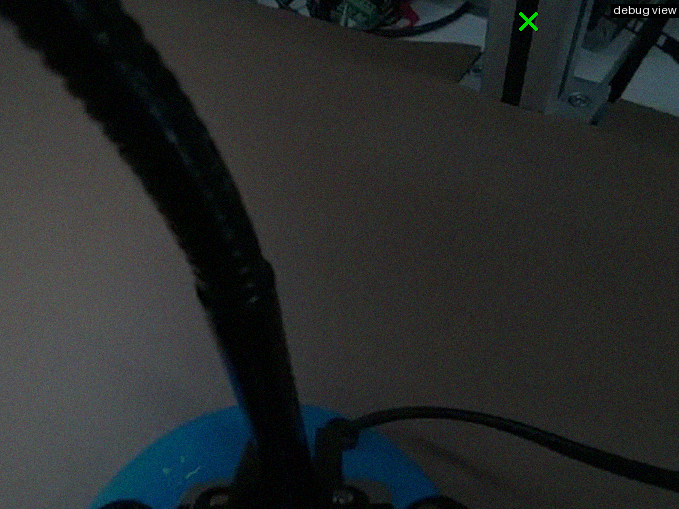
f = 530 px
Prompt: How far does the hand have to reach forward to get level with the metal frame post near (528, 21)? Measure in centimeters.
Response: About 11.6 cm

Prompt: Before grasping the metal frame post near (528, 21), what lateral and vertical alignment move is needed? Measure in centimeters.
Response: Right: 10.5 cm and up: 16.1 cm

